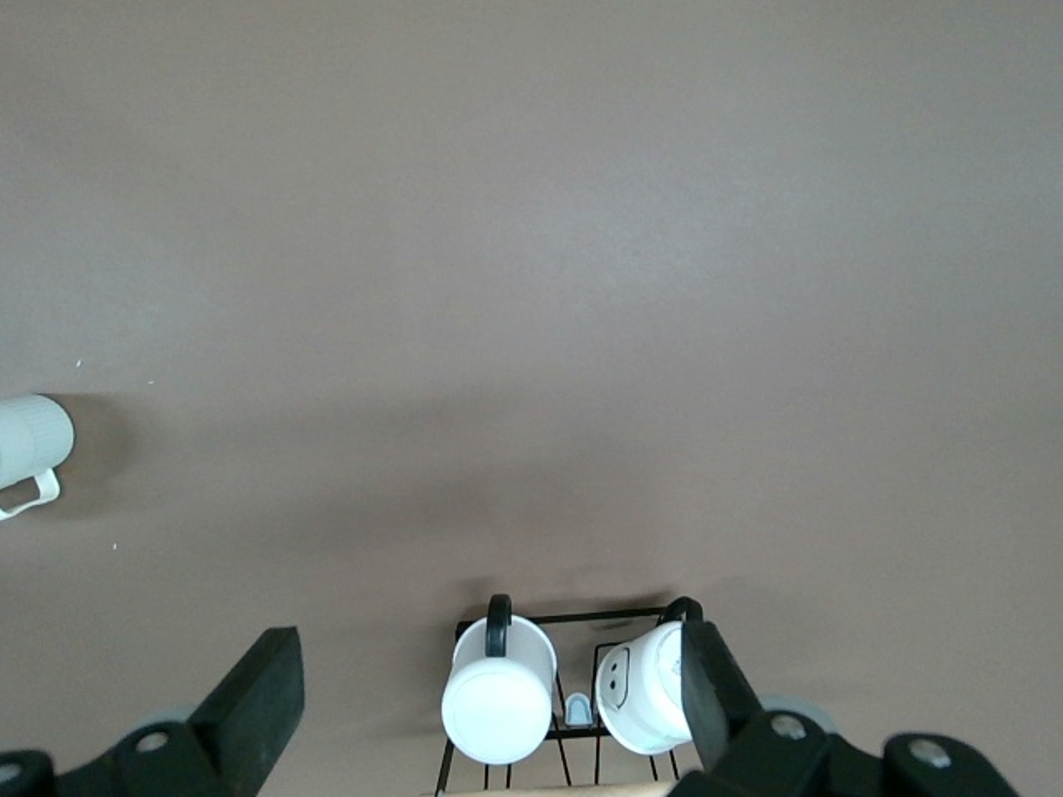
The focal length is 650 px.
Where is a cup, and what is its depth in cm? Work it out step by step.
Location: (500, 684)
Edge pixels: (483, 763), (519, 618)
Size in the image = √((519 − 483)² + (763 − 618)²) = 149 px
Actual size ≈ 11.9 cm
Distance from the camera = focal length × actual size / size in the image = 650 × 11.9 / 149 = 51.9 cm
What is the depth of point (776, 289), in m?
0.59
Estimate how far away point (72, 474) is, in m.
0.63
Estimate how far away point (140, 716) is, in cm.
67.6
